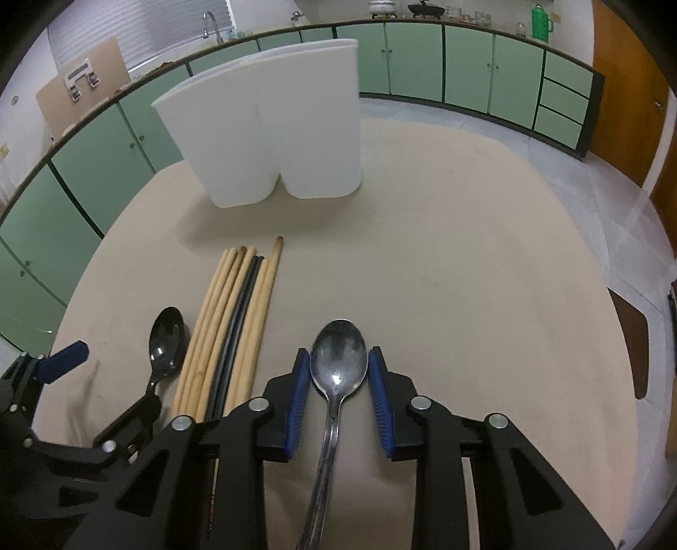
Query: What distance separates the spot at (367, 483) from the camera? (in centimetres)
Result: 9.4
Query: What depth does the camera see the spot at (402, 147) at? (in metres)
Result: 0.238
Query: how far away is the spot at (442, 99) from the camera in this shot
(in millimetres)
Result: 1513
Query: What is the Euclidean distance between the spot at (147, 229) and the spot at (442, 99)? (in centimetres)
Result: 216.6
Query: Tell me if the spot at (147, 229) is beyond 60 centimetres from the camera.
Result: No
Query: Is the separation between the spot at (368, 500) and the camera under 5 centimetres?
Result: No
